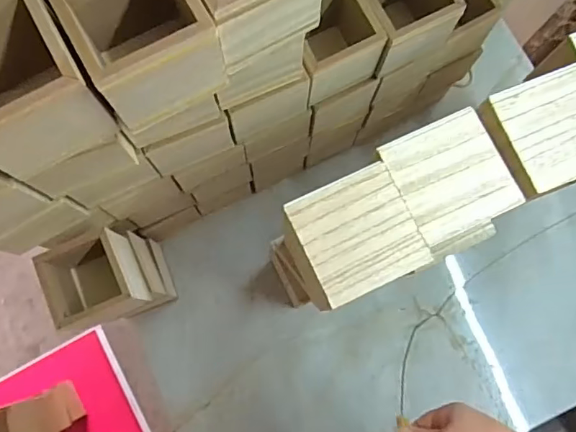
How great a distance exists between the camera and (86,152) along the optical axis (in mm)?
423

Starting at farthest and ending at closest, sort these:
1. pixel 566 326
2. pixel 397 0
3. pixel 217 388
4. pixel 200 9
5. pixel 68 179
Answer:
pixel 566 326, pixel 217 388, pixel 397 0, pixel 68 179, pixel 200 9

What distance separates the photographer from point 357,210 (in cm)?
41.4

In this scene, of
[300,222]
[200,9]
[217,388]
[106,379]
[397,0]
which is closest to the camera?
[200,9]

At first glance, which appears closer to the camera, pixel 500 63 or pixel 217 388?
pixel 217 388

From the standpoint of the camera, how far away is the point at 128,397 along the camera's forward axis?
1.369m

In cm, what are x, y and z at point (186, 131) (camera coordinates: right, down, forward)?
(-10.3, -8.6, 52.1)

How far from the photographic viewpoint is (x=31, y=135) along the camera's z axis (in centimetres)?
36.3

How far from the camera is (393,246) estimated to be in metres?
0.414

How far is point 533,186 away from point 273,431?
0.601 meters

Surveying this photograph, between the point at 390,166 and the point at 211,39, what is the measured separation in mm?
173

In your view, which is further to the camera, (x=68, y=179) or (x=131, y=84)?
(x=68, y=179)

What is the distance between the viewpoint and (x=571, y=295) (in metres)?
0.917

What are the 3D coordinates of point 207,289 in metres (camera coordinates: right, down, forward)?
(-0.137, 0.124, 0.880)

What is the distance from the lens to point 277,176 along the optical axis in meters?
0.877

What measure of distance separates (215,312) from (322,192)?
20.40 inches

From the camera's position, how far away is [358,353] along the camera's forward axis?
0.879 m

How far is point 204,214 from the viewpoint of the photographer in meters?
0.873

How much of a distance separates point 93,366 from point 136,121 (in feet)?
3.752

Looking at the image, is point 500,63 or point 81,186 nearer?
point 81,186

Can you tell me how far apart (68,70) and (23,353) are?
4.114ft

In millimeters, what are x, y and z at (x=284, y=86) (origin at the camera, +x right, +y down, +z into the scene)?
(-4, -133, 530)

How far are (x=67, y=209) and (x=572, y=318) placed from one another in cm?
84.4
